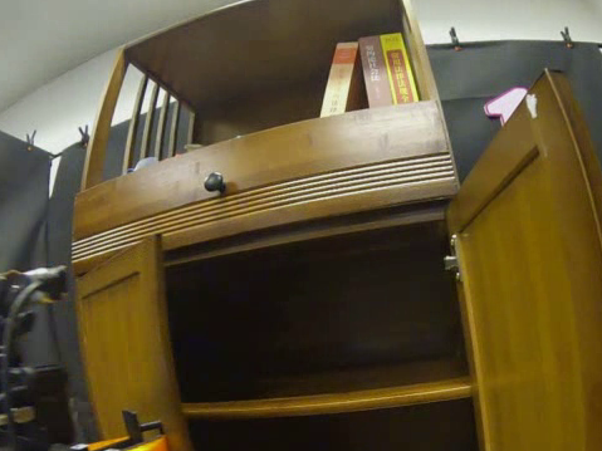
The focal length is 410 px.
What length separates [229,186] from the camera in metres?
0.525

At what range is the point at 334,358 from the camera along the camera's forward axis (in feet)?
2.615

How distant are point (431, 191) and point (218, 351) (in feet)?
2.120

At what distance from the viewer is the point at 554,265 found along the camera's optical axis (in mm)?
175

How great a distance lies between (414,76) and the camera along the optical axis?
65.2cm

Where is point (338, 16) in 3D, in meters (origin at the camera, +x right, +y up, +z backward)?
(0.047, 0.500, -0.737)

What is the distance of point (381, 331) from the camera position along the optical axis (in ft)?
2.561

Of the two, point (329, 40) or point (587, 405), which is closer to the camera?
point (587, 405)

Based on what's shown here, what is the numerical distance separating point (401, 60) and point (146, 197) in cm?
50.0

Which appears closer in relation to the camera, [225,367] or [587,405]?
[587,405]

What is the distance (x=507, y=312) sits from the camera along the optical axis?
26.2cm

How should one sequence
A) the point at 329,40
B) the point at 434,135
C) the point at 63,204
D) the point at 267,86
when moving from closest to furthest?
1. the point at 434,135
2. the point at 329,40
3. the point at 267,86
4. the point at 63,204

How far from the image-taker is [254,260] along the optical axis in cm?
59.7

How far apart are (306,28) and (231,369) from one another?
0.858 meters

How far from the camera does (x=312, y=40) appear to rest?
82.1cm

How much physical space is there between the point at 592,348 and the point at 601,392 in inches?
0.95

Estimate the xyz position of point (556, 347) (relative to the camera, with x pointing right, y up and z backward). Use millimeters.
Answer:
(138, -72, -177)

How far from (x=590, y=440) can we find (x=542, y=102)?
190mm

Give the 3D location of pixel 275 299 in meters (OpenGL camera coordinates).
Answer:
(-0.057, -0.181, -0.864)

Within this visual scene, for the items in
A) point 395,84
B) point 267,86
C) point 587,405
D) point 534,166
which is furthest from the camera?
point 267,86

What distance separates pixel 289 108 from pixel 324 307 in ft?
1.861

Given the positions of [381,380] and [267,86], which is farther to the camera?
[267,86]

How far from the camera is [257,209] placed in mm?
501
